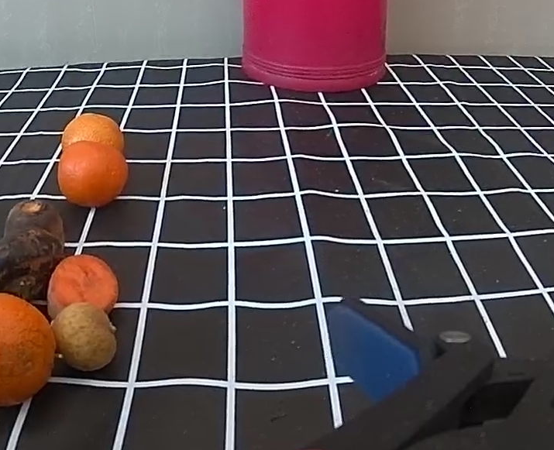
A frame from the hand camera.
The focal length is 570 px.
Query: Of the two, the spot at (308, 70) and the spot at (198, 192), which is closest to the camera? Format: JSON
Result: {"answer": "spot at (198, 192)"}
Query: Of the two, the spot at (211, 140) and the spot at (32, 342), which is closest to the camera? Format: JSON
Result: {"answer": "spot at (32, 342)"}
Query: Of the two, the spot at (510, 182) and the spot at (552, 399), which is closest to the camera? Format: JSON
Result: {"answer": "spot at (552, 399)"}
